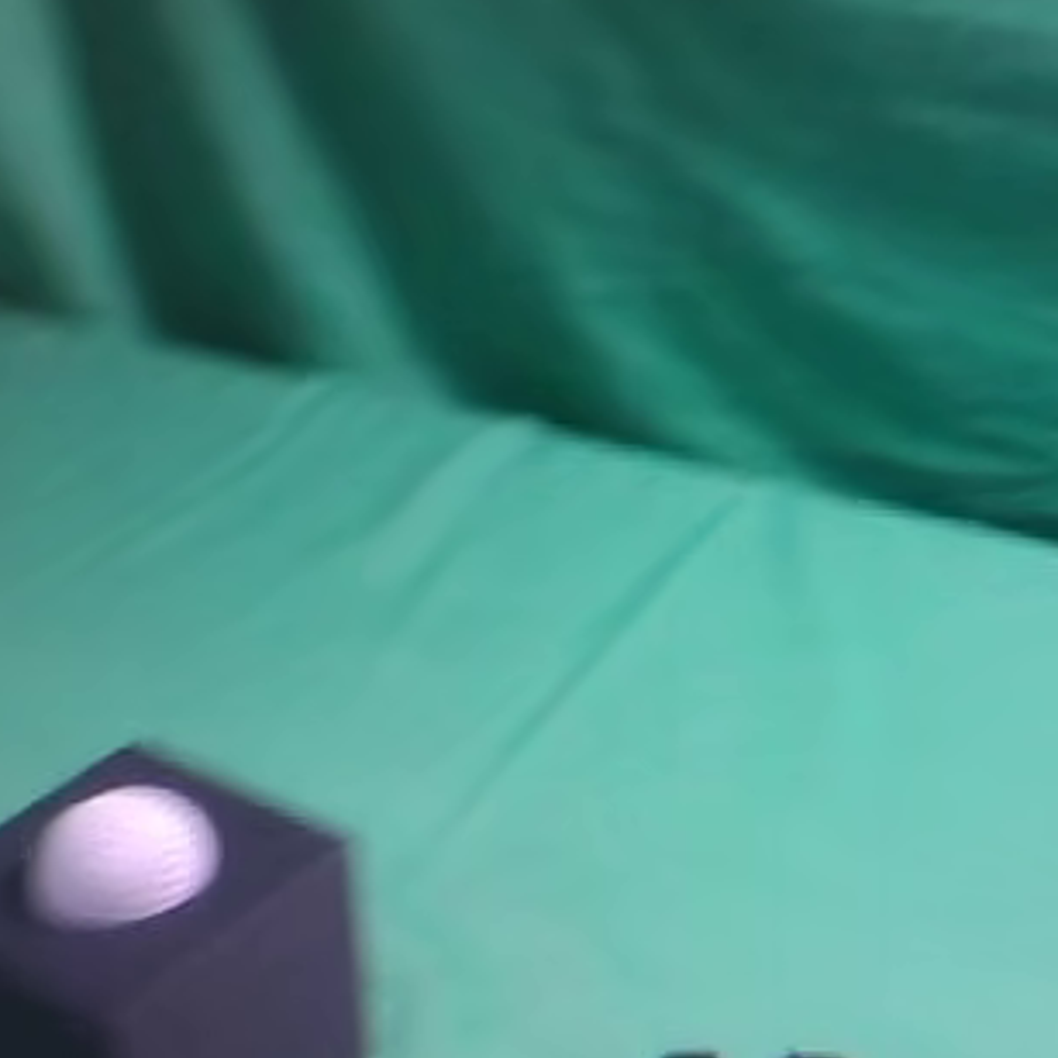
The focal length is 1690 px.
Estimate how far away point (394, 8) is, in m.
0.796
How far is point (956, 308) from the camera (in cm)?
75.0
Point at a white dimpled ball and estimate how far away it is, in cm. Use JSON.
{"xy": [122, 852], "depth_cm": 41.5}
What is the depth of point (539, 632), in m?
0.677
